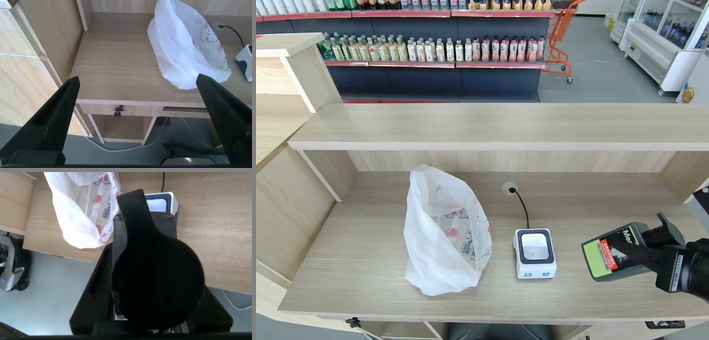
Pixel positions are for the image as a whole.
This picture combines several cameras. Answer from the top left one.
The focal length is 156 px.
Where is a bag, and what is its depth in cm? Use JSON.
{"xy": [184, 44], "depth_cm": 46.0}
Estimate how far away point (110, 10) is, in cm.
71.2
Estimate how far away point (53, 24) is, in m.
0.444
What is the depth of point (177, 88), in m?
0.487
